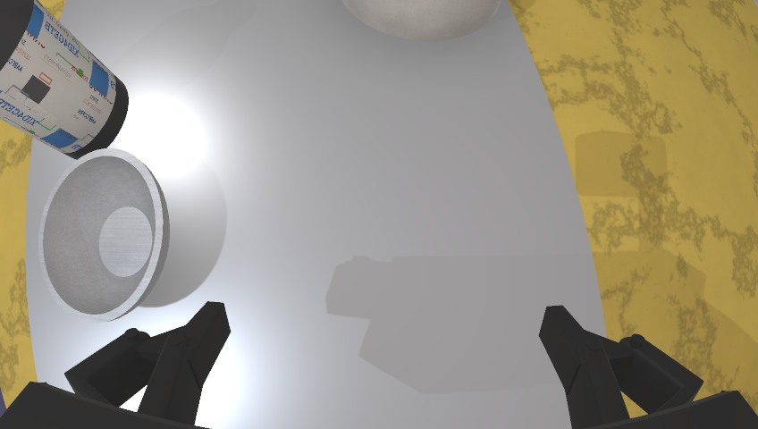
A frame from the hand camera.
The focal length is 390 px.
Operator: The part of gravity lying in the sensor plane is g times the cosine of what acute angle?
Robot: 78°
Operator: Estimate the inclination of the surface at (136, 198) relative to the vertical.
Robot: 52°
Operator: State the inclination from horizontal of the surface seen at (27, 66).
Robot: 90°
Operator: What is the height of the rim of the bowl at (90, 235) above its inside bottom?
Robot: 3 cm
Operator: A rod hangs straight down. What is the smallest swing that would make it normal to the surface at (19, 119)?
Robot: 90°
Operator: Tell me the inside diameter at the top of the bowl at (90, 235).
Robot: 8 cm
